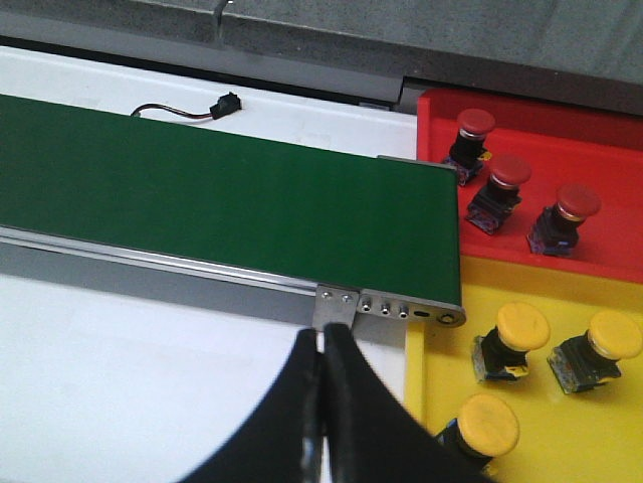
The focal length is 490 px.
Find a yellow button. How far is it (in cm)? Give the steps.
Location: (487, 423)
Edges: (468, 445), (508, 406)
Size in pixels = sqrt((508 - 468)^2 + (445 - 406)^2) = 56 px
Physical size: about 3.6 cm
Distance = focal length * physical size / size in pixels = 490 * 3.6 / 56 = 31.5 cm
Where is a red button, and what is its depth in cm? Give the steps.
Location: (476, 121)
Edges: (457, 121), (494, 121)
Size in pixels = 494 - 457 = 37 px
Physical size: about 3.6 cm
Distance = focal length * physical size / size in pixels = 490 * 3.6 / 37 = 47.7 cm
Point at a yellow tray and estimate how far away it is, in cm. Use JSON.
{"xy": [584, 437], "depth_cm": 38.4}
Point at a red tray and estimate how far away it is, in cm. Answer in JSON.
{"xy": [570, 145], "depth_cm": 60.7}
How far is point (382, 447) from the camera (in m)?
0.067
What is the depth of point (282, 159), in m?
0.455
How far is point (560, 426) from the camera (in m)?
0.387
